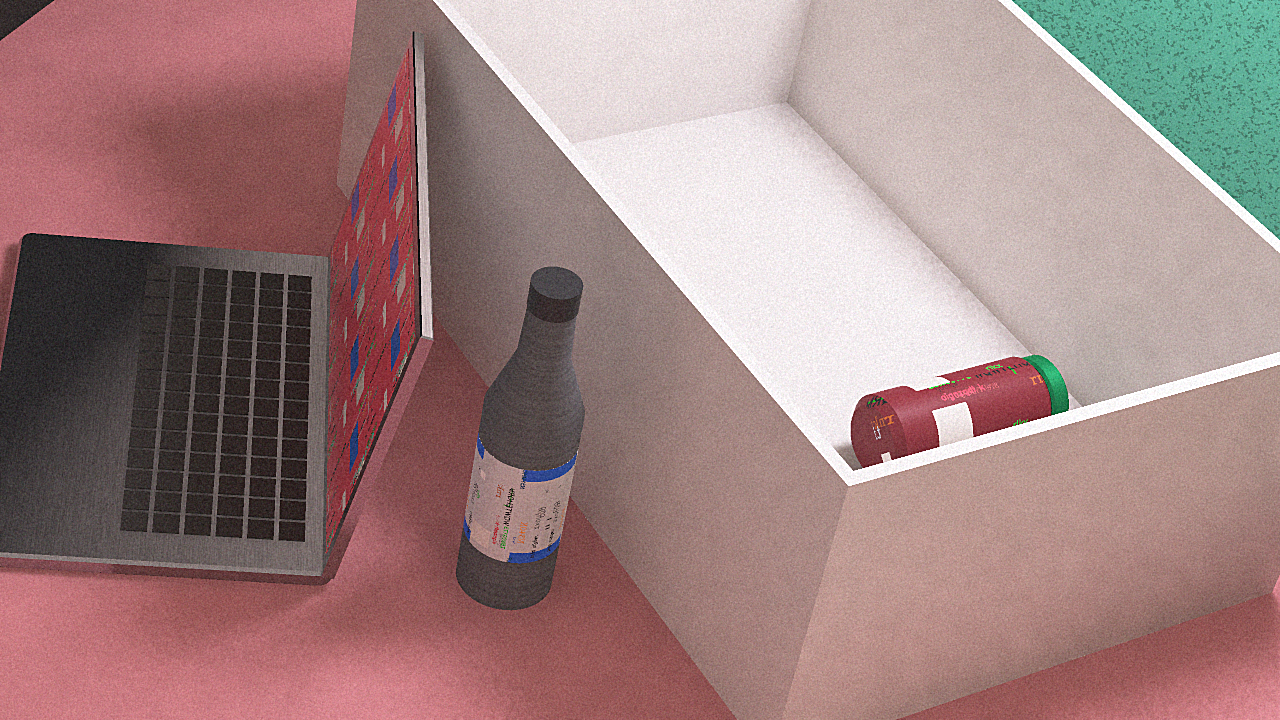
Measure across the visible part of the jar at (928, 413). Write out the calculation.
Physical span ≈ 15.3 cm
Edge pixels: (851, 435), (1061, 376)
Apparent span = sqrt((1061 - 851)^2 + (435 - 376)^2) = 218 px
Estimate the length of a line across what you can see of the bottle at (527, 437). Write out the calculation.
Physical span ≈ 5.8 cm
Edge pixels: (479, 429), (578, 446)
Apparent span = sqrt((578 - 479)^2 + (446 - 429)^2) = 100 px
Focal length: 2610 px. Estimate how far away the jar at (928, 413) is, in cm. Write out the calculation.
Depth = focal length * physical span / apparent span = 2610 * 15.3 / 218 = 183.2 cm
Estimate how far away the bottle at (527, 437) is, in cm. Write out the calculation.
Depth = focal length * physical span / apparent span = 2610 * 5.8 / 100 = 151.4 cm
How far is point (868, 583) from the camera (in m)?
1.465
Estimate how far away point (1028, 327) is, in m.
1.873
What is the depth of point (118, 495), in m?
1.598
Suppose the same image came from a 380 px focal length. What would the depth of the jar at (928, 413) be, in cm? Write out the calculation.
Depth = focal length * physical span / apparent span = 380 * 15.3 / 218 = 26.7 cm
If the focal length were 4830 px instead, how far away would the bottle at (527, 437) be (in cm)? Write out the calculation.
Depth = focal length * physical span / apparent span = 4830 * 5.8 / 100 = 280.1 cm
